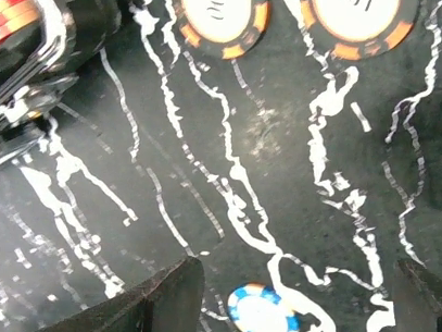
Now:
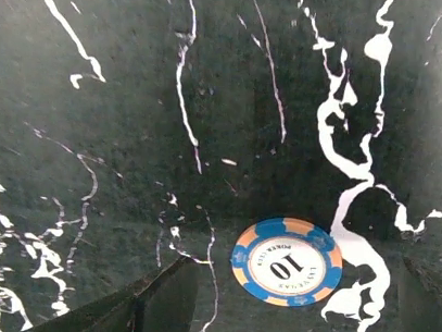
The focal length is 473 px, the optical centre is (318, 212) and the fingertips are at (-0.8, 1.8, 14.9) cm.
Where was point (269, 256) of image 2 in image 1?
[248, 310]
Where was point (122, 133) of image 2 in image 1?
[154, 245]
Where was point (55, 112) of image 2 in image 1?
[125, 239]
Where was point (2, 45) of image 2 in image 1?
[97, 211]
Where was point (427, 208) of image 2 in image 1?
[322, 266]
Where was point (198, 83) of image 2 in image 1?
[171, 211]
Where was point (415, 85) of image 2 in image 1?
[268, 189]
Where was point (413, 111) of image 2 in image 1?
[277, 205]
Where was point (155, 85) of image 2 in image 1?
[156, 217]
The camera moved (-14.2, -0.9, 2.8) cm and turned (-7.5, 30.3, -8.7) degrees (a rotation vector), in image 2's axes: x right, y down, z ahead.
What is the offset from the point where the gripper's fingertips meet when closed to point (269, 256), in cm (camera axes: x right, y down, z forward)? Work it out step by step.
In image 1: (248, 310)
Lens distortion: small
Corrected for the turn = (248, 310) rotated by (7.5, -30.3, 8.7) degrees = (-70, 226)
Parallax in x = -70 - 269 = -339 px
Pixels from centre = -70 - 318 = -388 px
Depth = (focal length * move right - pixels from centre * move ahead) / parallax = (473 * (-14.2) - (-388) * 2.8) / (-339) = (-6716.6 - (-1086.4)) / (-339) = -5630.2 / (-339) = 16.6 cm
Right of the camera = (x - centre x) * depth / focal length = (269 - 318) * 16.6 / 473 = -1.7 cm
Down from the camera = (y - centre y) * depth / focal length = (256 - 212) * 16.6 / 473 = 1.5 cm
From the fingertips = (right, down, depth) - fingertips = (-1.7, 1.5, 16.6) - (-0.8, 1.8, 14.9) = (-0.9, -0.3, 1.7) cm
Between the fingers? maybe
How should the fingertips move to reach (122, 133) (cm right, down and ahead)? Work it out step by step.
In image 1: (154, 245)
Lens distortion: small
Corrected for the turn = (154, 245) rotated by (7.5, -30.3, 8.7) degrees = (-235, 120)
Parallax in x = -235 - 122 = -357 px
Pixels from centre = -235 - 318 = -553 px
Depth = (focal length * move right - pixels from centre * move ahead) / parallax = (473 * (-14.2) - (-553) * 2.8) / (-357) = (-6716.6 - (-1548.4)) / (-357) = -5168.2 / (-357) = 14.5 cm
Right of the camera = (x - centre x) * depth / focal length = (122 - 318) * 14.5 / 473 = -6.0 cm
Down from the camera = (y - centre y) * depth / focal length = (133 - 212) * 14.5 / 473 = -2.4 cm
From the fingertips = (right, down, depth) - fingertips = (-6.0, -2.4, 14.5) - (-0.8, 1.8, 14.9) = (-5.2, -4.2, -0.4) cm
Between the fingers? no
